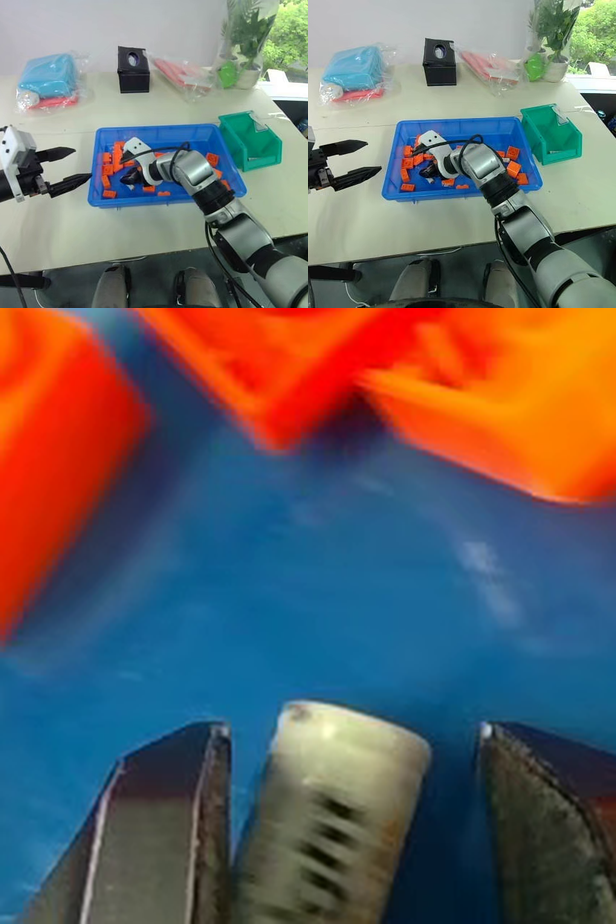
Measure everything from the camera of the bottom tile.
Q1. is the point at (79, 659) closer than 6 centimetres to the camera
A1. No

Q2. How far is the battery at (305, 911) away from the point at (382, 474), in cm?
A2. About 4.5 centimetres.

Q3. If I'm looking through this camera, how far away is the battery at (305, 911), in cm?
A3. The camera is 10.1 centimetres from the battery at (305, 911).

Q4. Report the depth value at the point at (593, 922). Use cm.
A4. Its depth is about 7.4 centimetres.

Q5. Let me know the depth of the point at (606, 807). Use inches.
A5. Looks like 3.2 inches.

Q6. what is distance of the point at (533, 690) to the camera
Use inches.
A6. Roughly 4.4 inches from the viewpoint.

